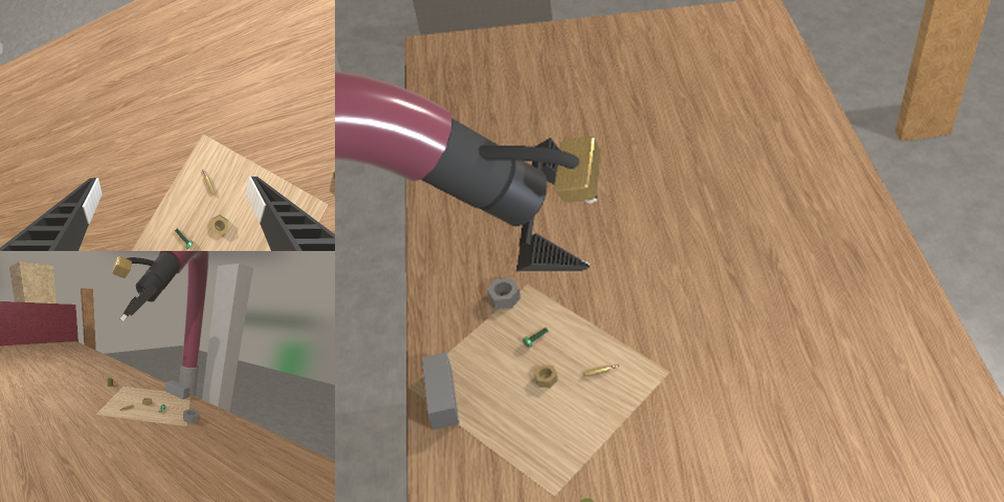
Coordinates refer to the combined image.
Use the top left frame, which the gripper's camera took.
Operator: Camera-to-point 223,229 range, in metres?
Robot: 0.314 metres
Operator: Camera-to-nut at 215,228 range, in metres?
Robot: 0.312 metres
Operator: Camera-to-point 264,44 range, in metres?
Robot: 0.380 metres
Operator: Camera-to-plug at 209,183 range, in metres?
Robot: 0.334 metres
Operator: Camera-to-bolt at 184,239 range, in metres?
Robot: 0.322 metres
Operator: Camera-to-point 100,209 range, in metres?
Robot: 0.390 metres
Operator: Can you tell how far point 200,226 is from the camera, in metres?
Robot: 0.328 metres
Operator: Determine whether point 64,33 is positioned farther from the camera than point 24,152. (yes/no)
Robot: Yes
